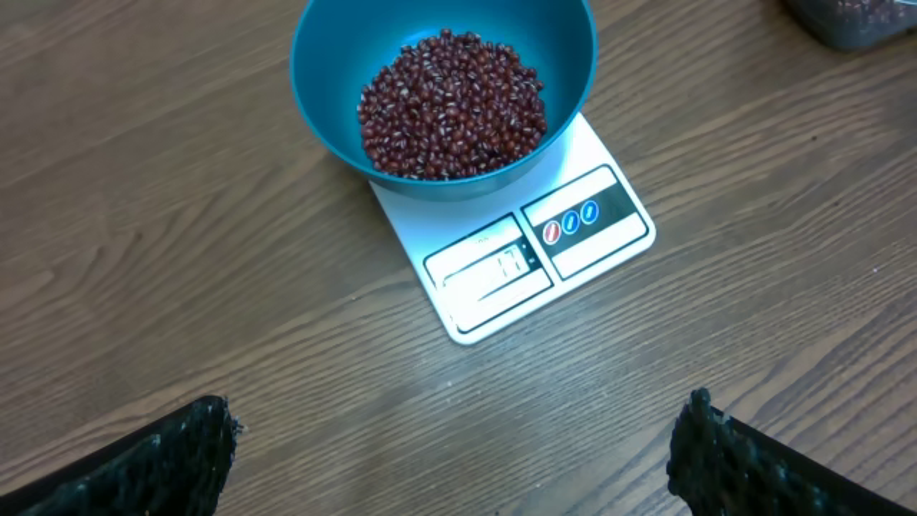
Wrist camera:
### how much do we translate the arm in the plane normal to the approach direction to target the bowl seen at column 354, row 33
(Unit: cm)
6.8 to the left and 7.1 up

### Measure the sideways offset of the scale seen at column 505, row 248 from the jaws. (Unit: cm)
3.0 to the right

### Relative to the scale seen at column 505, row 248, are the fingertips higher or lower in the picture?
lower

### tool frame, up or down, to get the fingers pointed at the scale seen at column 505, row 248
down

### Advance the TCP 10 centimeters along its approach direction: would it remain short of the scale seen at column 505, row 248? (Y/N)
Y

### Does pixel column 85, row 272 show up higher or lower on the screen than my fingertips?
higher

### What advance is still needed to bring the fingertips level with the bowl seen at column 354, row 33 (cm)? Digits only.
26.1

